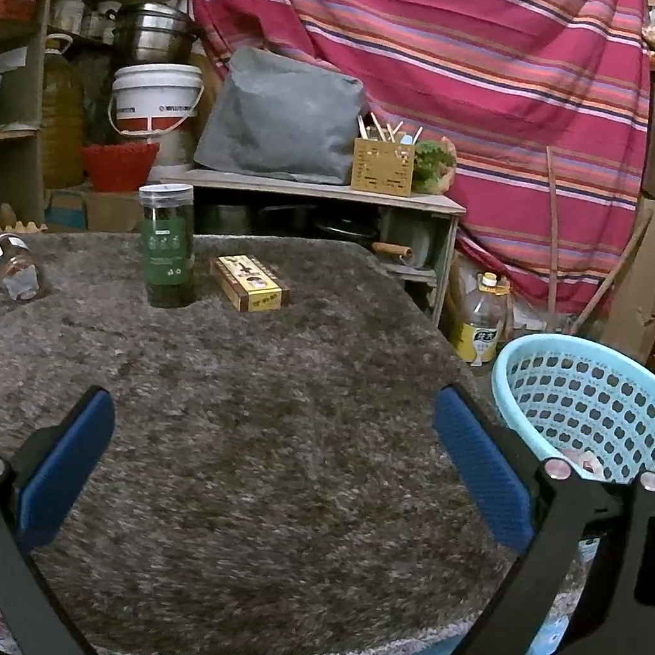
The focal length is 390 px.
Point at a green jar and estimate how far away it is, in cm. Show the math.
Pixel: (167, 229)
Opposite edges: (165, 184), (169, 308)
Span in pixels = √((169 - 165)² + (308 - 184)²) = 124 px
True span ≈ 13.2 cm
Distance = focal length × true span / span in pixels = 390 × 13.2 / 124 = 41.5 cm
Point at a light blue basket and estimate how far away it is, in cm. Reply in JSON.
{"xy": [565, 392], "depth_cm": 35.6}
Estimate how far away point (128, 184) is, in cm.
98.4
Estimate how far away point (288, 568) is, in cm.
14.9
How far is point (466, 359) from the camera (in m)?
1.13
